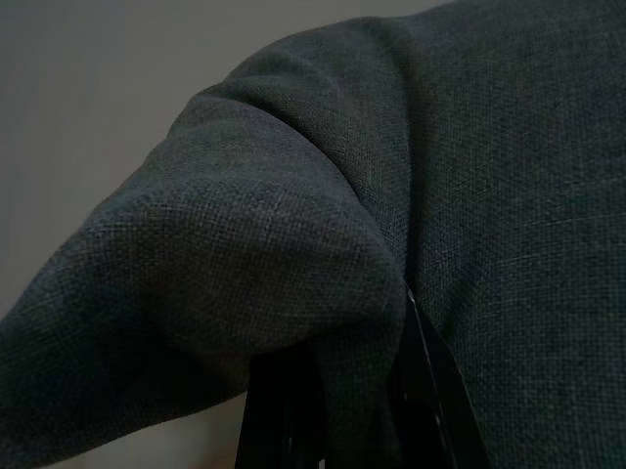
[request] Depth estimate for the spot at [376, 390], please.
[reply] Approximately 7 centimetres
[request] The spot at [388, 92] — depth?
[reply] Approximately 11 centimetres
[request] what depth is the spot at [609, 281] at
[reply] Approximately 7 centimetres
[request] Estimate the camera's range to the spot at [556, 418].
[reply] Approximately 7 centimetres
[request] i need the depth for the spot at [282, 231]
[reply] Approximately 6 centimetres
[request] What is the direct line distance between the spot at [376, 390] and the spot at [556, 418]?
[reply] Approximately 3 centimetres
